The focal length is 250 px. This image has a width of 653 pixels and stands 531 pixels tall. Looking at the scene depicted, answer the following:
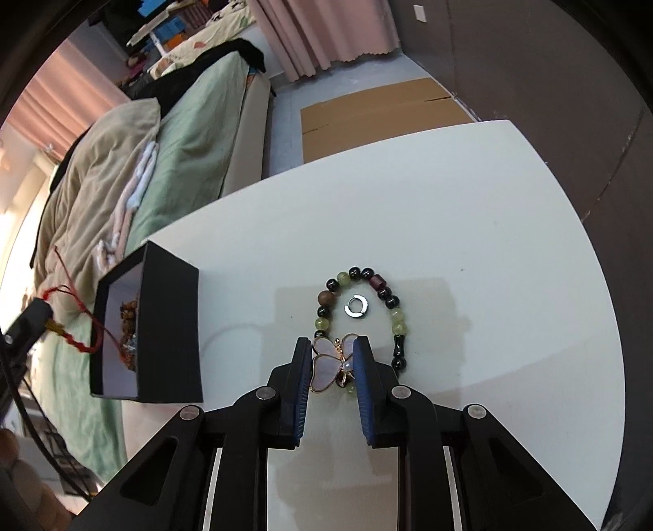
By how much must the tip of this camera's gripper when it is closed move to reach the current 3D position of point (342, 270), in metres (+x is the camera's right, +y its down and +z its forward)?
(0.007, -0.043, 0.028)

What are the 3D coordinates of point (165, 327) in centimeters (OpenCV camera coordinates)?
(-11.7, 3.3, 14.9)

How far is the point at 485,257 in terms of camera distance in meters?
0.127

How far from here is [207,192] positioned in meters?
0.463

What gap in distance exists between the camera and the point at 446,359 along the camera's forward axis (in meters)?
0.119

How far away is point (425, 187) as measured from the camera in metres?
0.156

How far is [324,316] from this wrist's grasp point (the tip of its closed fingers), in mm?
24

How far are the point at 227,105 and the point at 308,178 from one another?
67.5 cm

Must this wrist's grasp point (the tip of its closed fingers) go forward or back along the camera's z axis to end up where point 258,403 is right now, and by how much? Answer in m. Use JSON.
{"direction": "back", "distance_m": 0.059}

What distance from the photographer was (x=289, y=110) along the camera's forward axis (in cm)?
106.2

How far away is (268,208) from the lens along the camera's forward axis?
198 mm

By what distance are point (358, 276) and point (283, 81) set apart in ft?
5.222

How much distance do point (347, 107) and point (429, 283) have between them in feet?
3.602

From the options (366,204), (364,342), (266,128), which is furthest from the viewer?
(266,128)

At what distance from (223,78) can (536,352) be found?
98.2cm

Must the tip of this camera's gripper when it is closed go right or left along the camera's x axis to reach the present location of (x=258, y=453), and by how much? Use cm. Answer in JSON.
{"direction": "left", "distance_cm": 1.9}

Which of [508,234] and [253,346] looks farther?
[253,346]

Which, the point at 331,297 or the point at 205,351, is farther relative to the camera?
the point at 205,351

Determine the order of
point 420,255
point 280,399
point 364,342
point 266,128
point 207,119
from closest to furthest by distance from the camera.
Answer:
point 280,399 → point 364,342 → point 420,255 → point 207,119 → point 266,128

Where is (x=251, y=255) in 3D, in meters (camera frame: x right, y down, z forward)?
(-0.060, -0.019, 0.186)

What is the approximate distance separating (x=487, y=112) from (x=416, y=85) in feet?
1.469

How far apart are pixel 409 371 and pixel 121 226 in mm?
449

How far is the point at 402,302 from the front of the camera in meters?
0.137

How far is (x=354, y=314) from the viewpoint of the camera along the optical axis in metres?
0.142

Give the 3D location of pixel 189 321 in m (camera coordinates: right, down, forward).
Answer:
(-0.111, 0.032, 0.175)

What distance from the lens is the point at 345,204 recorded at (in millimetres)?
173

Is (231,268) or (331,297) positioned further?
(231,268)
